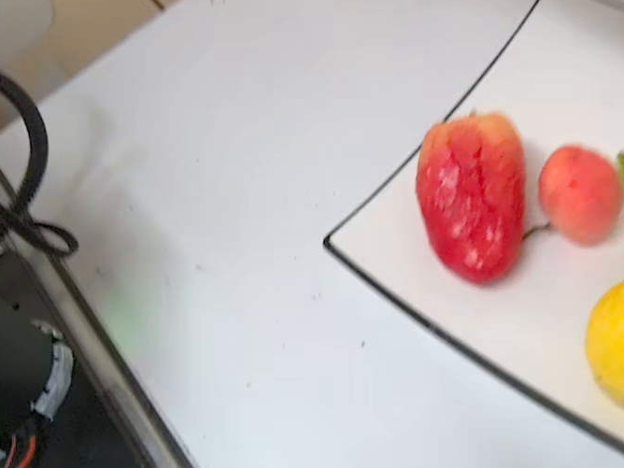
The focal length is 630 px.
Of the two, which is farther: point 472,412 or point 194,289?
point 194,289

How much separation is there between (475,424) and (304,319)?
104 mm

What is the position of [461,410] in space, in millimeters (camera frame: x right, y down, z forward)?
(67, 72, 263)

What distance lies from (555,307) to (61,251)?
283 mm

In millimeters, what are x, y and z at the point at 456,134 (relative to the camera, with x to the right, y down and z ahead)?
(66, -42, 276)

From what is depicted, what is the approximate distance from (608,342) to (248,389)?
7.00 inches

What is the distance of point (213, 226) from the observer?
388mm

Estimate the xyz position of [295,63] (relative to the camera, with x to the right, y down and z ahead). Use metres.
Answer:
(-0.007, -0.112, 0.454)

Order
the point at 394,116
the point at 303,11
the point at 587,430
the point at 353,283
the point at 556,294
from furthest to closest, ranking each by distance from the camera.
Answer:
the point at 303,11, the point at 394,116, the point at 353,283, the point at 556,294, the point at 587,430

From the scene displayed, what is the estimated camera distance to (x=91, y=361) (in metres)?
0.360

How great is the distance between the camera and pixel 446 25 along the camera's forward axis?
1.368ft

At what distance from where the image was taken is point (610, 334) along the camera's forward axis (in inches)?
7.70

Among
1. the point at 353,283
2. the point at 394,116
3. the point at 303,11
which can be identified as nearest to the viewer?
the point at 353,283

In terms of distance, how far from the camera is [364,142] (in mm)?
383

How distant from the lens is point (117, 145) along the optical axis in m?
0.472

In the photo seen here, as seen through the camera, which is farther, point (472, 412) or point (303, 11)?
point (303, 11)

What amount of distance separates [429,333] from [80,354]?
19.2 centimetres

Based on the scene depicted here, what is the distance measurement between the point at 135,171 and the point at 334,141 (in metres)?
0.142

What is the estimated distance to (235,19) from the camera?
1.683 feet

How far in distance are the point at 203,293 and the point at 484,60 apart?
0.214 m

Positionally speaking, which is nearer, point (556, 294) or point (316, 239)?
point (556, 294)

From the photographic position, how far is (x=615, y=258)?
10.54 inches

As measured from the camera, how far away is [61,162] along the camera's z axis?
1.585 feet
